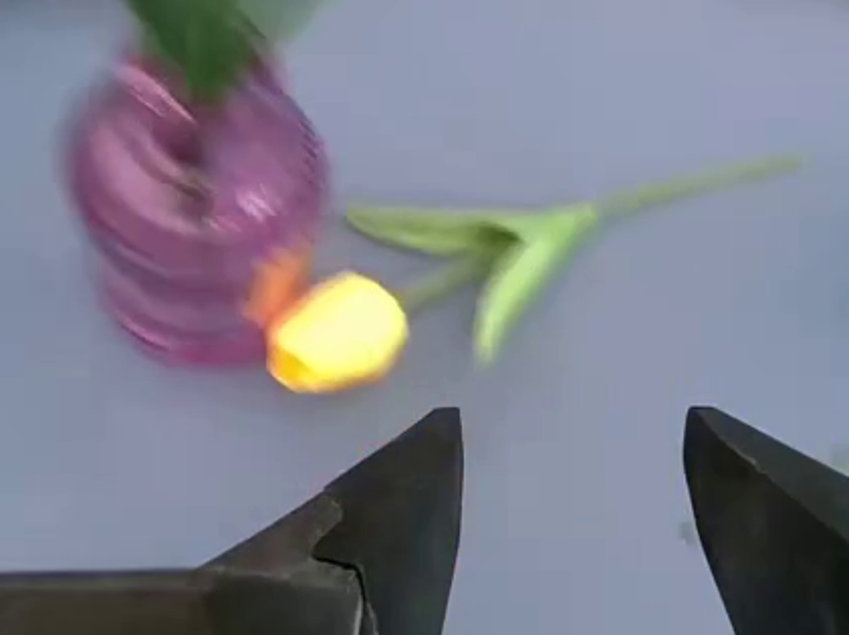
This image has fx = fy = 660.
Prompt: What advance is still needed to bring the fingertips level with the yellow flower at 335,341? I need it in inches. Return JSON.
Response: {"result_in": 4.0}

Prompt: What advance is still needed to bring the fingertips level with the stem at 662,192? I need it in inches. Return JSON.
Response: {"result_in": 10.0}

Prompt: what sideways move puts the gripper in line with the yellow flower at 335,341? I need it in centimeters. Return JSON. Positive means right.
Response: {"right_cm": -6.9}

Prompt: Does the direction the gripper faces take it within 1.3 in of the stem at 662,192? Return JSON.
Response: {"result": false}

